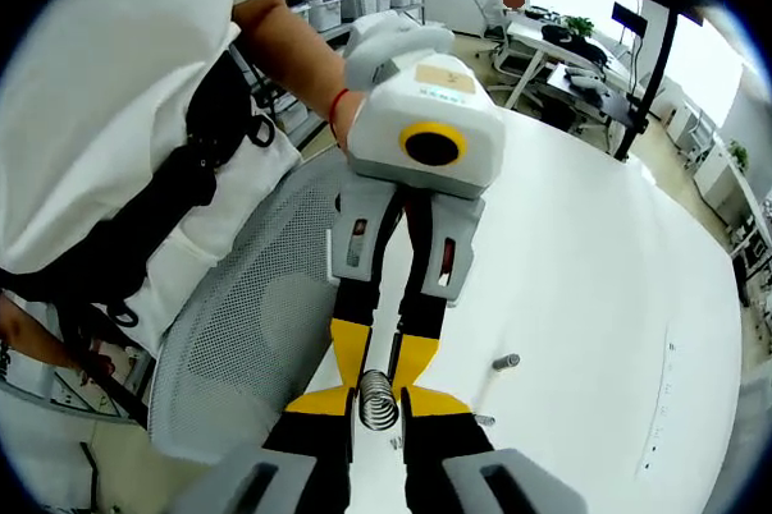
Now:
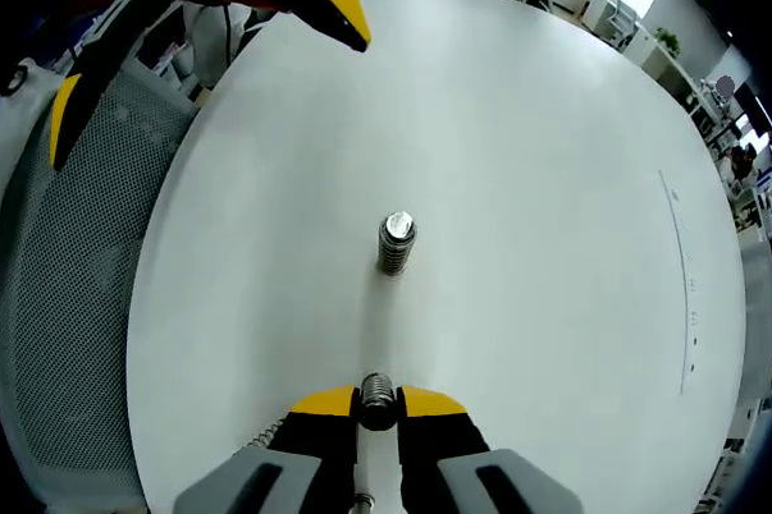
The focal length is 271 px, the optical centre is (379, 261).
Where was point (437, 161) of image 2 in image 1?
[529, 319]
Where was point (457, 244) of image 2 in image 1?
[526, 363]
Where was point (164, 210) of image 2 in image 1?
hidden
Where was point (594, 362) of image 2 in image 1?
[573, 435]
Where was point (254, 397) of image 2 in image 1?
hidden
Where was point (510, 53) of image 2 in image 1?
[591, 234]
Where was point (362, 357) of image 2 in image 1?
[474, 403]
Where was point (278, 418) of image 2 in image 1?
hidden
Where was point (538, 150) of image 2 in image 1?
[581, 318]
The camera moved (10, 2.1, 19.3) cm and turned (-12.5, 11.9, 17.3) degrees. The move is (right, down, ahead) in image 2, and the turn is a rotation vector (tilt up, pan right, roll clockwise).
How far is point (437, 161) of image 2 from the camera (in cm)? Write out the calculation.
Same point in image 1: (529, 319)
Lens distortion: too large to triangulate
Estimated depth ~ 18.2 cm
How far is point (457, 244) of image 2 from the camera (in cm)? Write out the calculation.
Same point in image 1: (526, 363)
Lens distortion: too large to triangulate
Estimated depth ~ 16.6 cm
